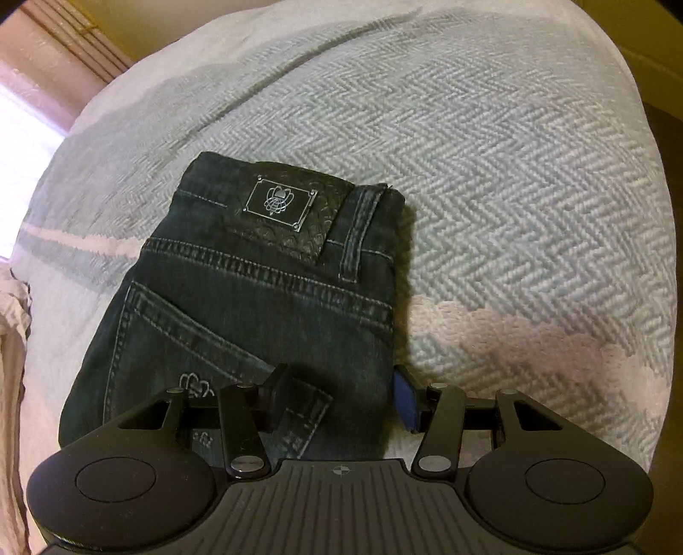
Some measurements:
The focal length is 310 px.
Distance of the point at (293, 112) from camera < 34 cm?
yes
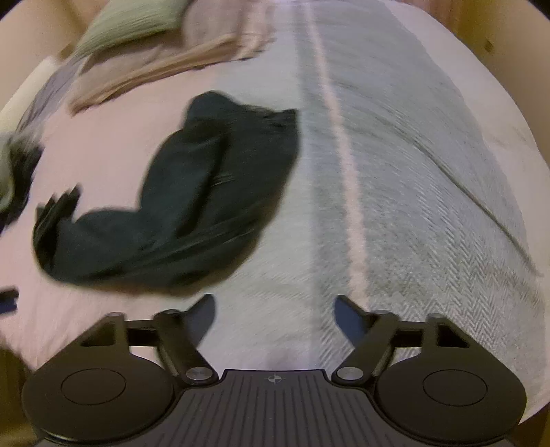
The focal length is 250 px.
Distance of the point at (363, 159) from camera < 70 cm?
yes
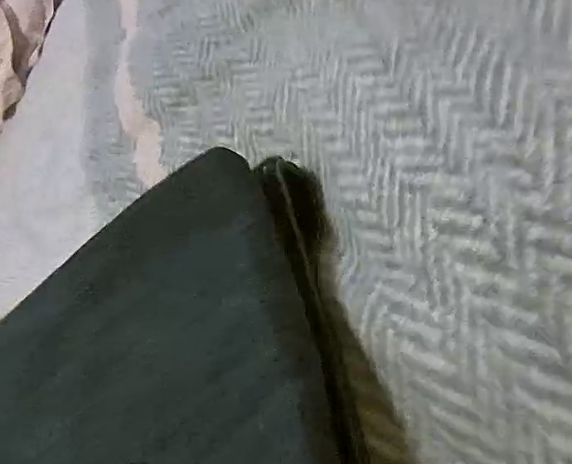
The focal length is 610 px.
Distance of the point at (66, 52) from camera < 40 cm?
no
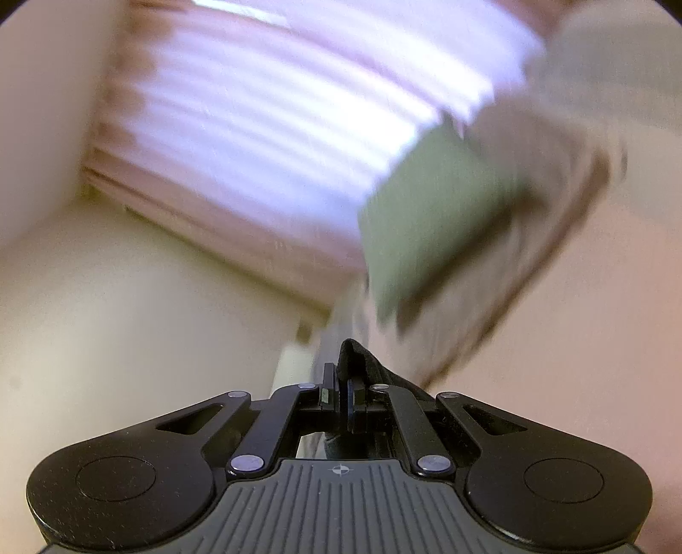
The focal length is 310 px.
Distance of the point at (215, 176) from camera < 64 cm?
no
